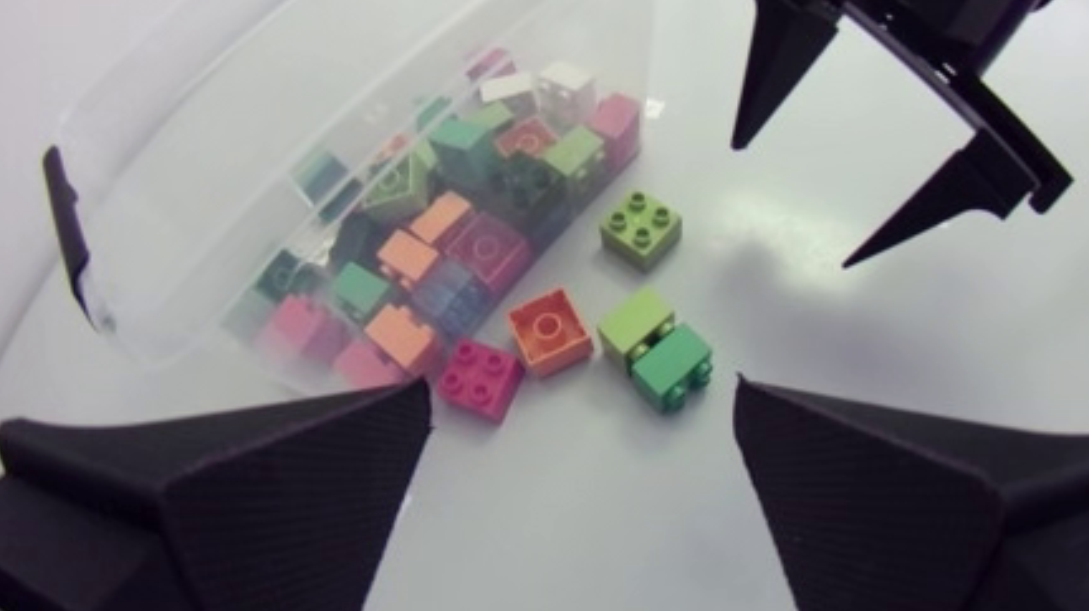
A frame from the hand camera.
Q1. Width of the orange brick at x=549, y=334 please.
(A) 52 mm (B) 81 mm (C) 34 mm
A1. (C) 34 mm

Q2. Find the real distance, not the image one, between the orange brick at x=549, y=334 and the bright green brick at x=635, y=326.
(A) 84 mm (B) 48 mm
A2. (B) 48 mm

